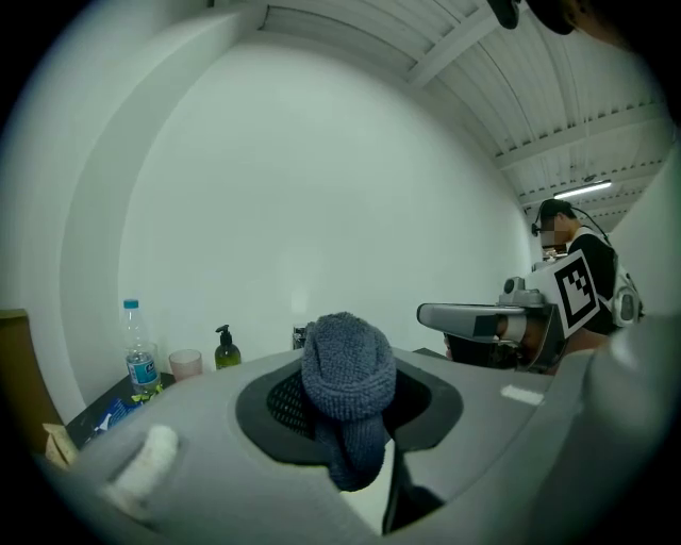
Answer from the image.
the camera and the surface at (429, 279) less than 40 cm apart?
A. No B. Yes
A
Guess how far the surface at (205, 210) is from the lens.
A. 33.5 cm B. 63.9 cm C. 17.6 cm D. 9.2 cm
A
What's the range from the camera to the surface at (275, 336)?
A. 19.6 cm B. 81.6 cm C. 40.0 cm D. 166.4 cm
C
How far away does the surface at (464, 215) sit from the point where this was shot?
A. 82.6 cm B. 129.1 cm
A
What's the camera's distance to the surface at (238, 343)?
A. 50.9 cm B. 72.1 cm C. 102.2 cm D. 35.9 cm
D
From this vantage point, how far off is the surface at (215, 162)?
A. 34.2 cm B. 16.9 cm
A
